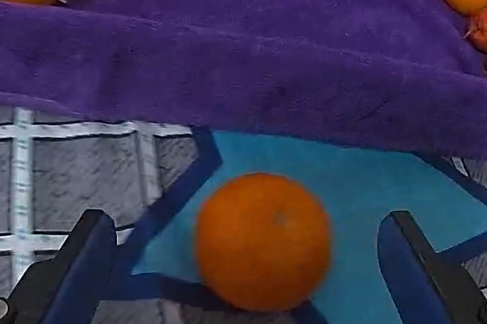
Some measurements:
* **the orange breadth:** 3.7 centimetres
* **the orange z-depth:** 11.2 centimetres
